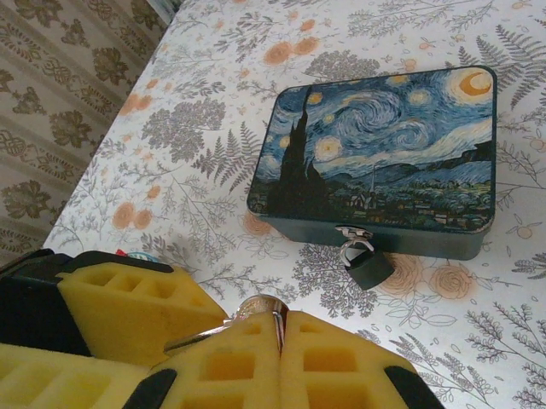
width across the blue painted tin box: 17.6 centimeters
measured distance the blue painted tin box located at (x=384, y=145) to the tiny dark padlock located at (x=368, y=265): 9.4 centimeters
